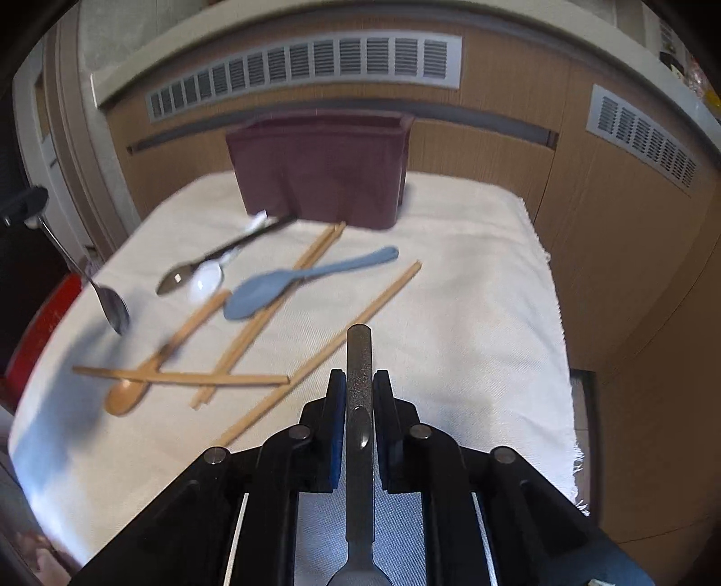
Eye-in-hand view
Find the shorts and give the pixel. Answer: I don't see any shorts in this image.
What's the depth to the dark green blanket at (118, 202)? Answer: I don't see a dark green blanket.
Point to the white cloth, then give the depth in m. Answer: (473, 316), 0.19 metres
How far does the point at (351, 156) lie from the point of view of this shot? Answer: 0.21 metres
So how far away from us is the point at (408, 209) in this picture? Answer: 0.29 metres
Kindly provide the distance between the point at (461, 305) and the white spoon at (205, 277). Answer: 0.22 metres
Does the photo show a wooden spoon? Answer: yes
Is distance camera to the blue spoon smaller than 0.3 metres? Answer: yes
